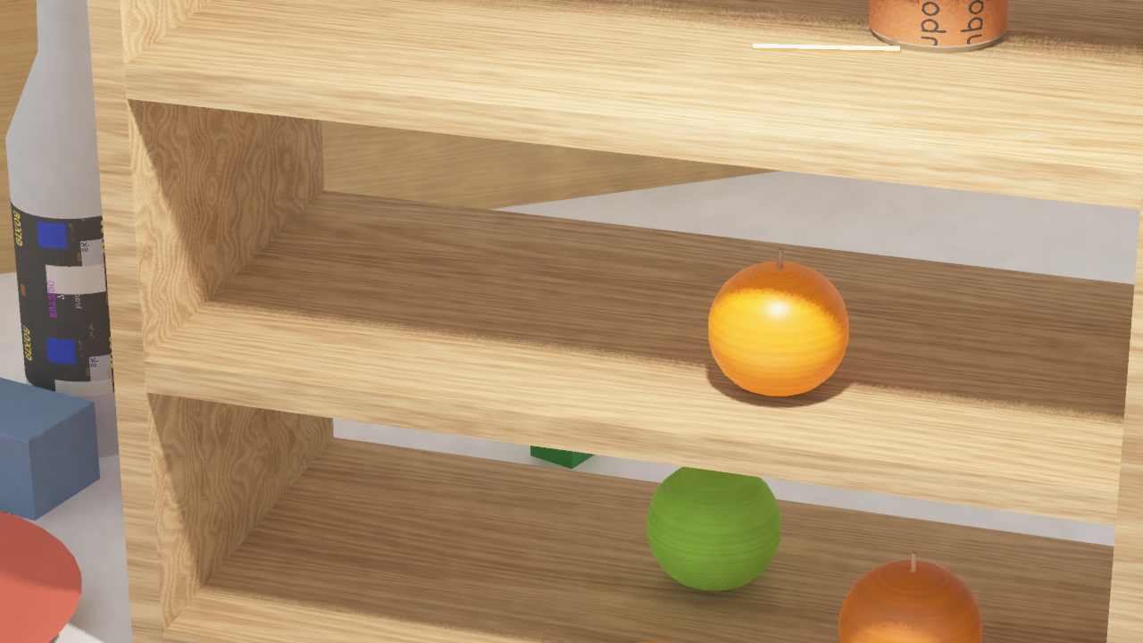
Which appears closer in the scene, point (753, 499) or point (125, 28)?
point (125, 28)

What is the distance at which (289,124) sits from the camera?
5.388 feet

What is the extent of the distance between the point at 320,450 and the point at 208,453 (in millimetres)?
164

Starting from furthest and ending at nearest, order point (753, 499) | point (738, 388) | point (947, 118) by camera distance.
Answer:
1. point (753, 499)
2. point (738, 388)
3. point (947, 118)

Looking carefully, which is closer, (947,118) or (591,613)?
(947,118)

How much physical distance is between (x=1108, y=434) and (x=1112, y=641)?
3.80 inches

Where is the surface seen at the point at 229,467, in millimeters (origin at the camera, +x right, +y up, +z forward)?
(-181, -77, 1618)

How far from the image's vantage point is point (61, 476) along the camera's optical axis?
172.0cm

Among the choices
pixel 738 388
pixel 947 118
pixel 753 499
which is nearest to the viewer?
pixel 947 118

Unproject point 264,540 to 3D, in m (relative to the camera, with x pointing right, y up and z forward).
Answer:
(-0.165, -0.118, 1.650)

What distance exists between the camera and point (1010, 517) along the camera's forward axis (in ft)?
5.604

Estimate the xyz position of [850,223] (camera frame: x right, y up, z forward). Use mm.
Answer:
(192, 67, 2103)

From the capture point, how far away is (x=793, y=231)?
2090mm

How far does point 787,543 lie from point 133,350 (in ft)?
1.237

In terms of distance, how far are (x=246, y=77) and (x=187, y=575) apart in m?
0.297

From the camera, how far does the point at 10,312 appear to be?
197.1cm

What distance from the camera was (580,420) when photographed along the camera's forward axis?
56.51 inches

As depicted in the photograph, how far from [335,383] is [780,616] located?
27.2 cm

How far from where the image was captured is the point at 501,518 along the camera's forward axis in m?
1.673

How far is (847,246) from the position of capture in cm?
206.7

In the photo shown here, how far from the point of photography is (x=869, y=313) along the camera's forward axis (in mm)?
1547

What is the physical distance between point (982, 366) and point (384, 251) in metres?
0.333
